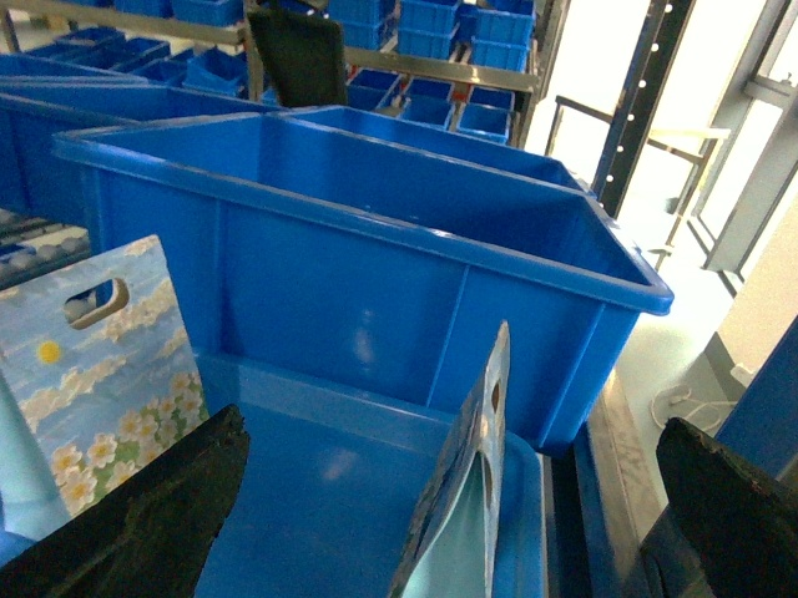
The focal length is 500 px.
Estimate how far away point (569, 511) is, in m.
0.386
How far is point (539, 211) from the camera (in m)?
0.657
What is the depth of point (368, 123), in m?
0.886
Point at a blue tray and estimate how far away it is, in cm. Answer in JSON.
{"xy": [342, 461], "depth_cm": 37.8}
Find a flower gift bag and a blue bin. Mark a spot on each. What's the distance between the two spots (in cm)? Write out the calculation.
Flower gift bag: pixel (101, 386), depth ~ 27.5 cm
Blue bin: pixel (358, 270), depth ~ 36.2 cm
Offset across the image ~ 15.1 cm
Depth offset = 36.2 - 27.5 = 8.7 cm
Straight-line distance = sqrt(offset across the image**2 + depth offset**2) = sqrt(15.1**2 + 8.7**2) = 17.4 cm
